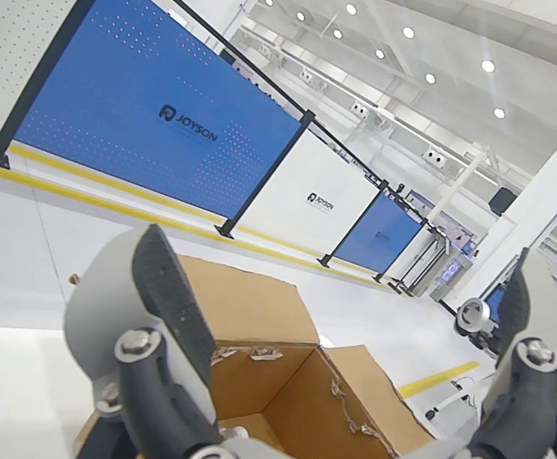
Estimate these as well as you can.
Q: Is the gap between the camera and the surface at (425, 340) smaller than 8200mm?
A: yes
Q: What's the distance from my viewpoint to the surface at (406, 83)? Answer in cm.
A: Depth: 899.4cm.
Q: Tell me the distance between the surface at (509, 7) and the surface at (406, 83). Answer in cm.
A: It's about 300.4cm.
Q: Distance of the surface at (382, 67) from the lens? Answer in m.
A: Approximately 9.057m.
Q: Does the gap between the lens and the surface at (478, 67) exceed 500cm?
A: yes
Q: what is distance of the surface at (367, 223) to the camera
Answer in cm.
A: It's 396.6cm away.
